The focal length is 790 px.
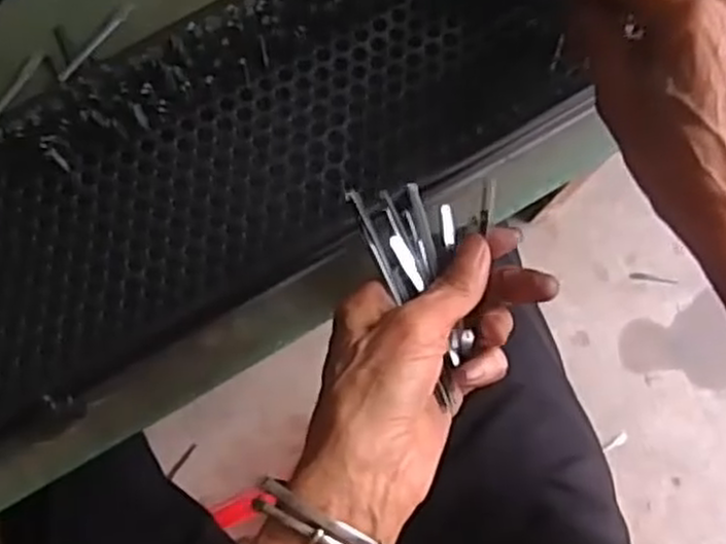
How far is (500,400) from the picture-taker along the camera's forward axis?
50.8 cm

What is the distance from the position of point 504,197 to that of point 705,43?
0.547ft

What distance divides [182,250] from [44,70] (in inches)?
6.82

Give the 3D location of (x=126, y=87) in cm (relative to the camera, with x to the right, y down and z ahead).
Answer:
(-12.2, -9.2, 40.6)

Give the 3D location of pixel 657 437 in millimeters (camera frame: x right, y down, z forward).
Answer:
(395, 229, 1077)

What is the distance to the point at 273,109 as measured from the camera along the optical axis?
42.7cm

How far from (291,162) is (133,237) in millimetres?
92

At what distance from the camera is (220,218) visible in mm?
415

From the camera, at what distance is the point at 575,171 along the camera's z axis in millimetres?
489

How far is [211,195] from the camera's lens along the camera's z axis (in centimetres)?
41.8

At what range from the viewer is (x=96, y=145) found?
16.27 inches

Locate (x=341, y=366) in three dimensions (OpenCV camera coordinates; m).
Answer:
(-0.010, 0.040, 0.320)

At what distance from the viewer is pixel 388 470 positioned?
0.998 feet

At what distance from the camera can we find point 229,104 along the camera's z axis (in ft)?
1.40

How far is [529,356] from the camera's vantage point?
54.1 cm
